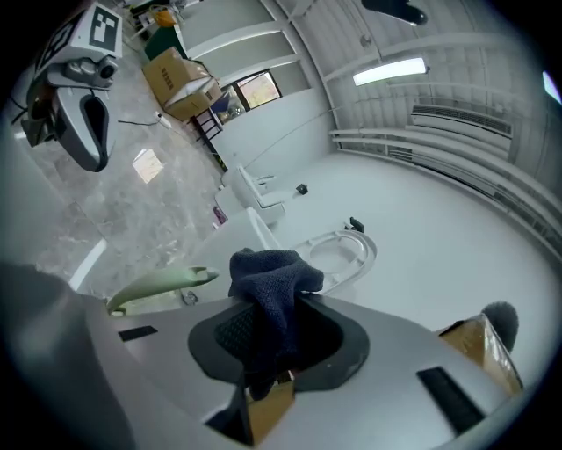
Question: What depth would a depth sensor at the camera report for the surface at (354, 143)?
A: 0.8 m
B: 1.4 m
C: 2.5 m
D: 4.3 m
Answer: C

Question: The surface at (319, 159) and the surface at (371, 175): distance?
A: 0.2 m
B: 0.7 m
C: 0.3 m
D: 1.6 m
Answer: D

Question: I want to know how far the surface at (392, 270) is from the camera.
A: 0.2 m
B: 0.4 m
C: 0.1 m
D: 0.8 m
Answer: D

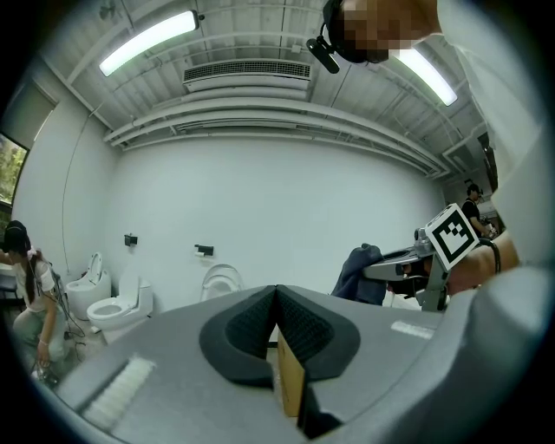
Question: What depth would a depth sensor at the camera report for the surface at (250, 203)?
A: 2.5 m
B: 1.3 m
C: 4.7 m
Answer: B

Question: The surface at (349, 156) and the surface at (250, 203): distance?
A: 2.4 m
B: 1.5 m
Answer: B

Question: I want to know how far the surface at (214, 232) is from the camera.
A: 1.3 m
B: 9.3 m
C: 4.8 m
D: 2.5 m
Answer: A

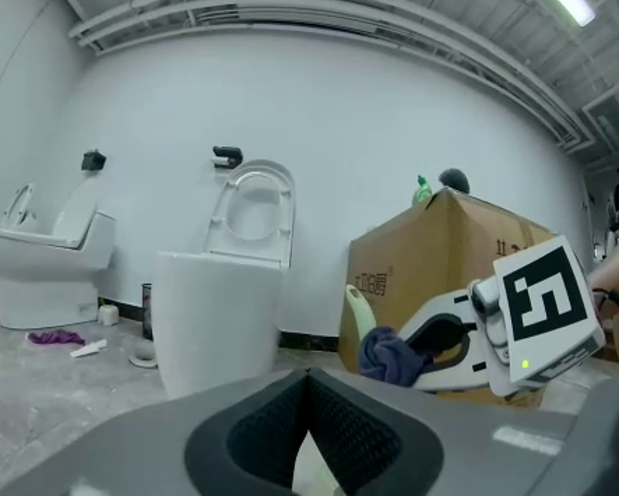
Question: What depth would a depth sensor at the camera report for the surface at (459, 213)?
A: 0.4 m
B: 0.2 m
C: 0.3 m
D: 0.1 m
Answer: A

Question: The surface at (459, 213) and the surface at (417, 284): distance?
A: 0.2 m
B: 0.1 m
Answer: A

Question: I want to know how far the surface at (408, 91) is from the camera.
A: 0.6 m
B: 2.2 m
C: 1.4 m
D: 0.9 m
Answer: C

